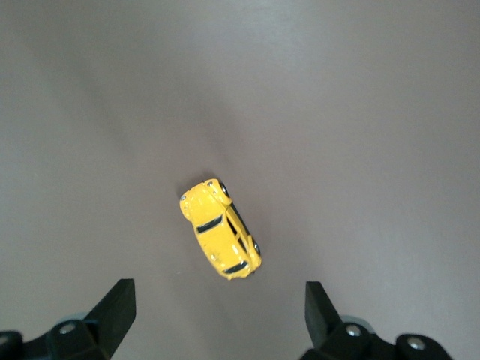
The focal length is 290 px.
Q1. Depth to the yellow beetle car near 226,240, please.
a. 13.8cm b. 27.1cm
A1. b

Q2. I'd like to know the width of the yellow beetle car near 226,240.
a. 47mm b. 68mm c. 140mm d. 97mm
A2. a

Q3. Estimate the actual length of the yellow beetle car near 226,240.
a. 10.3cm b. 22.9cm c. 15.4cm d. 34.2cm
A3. a

